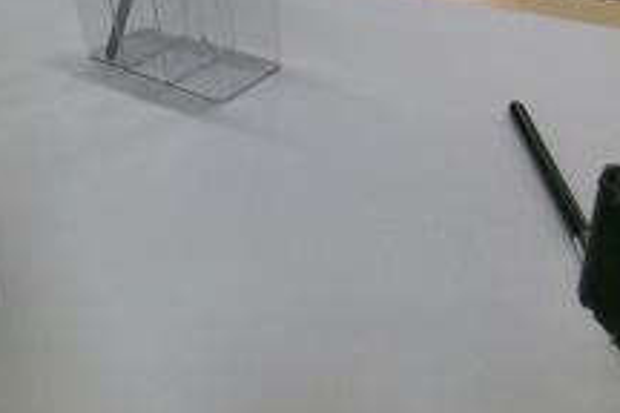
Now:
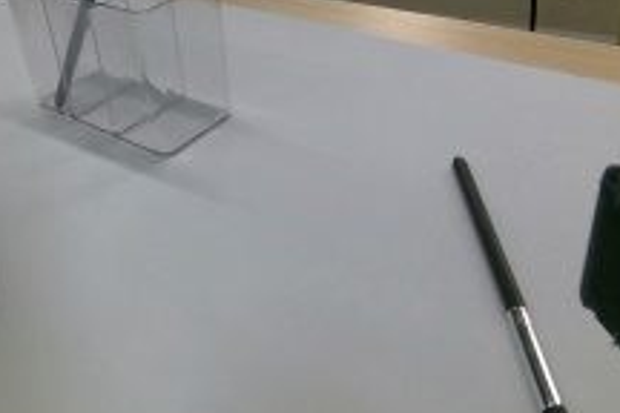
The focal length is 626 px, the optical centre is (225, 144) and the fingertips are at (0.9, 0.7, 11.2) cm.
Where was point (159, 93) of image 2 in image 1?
[211, 46]
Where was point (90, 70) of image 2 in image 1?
[141, 26]
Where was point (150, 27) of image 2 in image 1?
out of view
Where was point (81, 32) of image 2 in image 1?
out of view
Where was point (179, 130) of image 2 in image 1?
[232, 79]
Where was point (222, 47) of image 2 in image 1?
out of view
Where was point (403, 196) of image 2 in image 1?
[460, 137]
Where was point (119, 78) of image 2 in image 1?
[169, 34]
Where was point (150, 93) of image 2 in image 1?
[202, 46]
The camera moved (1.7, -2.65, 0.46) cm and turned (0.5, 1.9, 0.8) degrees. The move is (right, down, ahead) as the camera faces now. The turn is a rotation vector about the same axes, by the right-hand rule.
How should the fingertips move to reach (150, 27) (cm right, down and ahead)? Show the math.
In image 1: out of view, so can't triangulate
Estimated depth ~ 30.9 cm
Right of the camera = (x - centre x) * depth / focal length = (150 - 225) * 30.9 / 626 = -3.7 cm
Down from the camera = (y - centre y) * depth / focal length = (27 - 144) * 30.9 / 626 = -5.8 cm
Offset = (right, down, depth) - fingertips = (-3.7, -5.8, 30.9) - (0.9, 0.7, 11.2) = (-4.6, -6.5, 19.7) cm
Would the fingertips close on that exact spot? no
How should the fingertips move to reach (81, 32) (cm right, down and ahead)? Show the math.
In image 1: out of view, so can't triangulate
Estimated depth ~ 33.7 cm
Right of the camera = (x - centre x) * depth / focal length = (81 - 225) * 33.7 / 626 = -7.8 cm
Down from the camera = (y - centre y) * depth / focal length = (32 - 144) * 33.7 / 626 = -6.0 cm
Offset = (right, down, depth) - fingertips = (-7.8, -6.0, 33.7) - (0.9, 0.7, 11.2) = (-8.7, -6.7, 22.5) cm
Would the fingertips close on that exact spot? no
